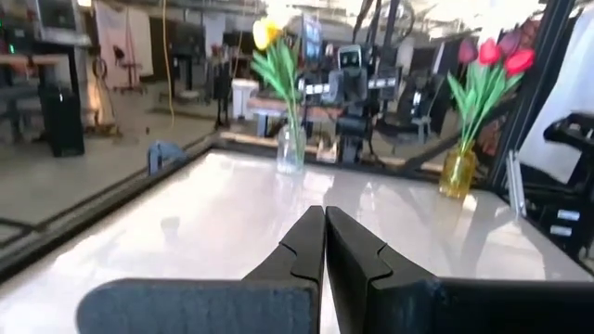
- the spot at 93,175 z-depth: 262 centimeters
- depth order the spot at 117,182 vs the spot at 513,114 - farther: the spot at 117,182
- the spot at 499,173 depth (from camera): 72 centimeters
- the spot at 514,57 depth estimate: 54 centimeters
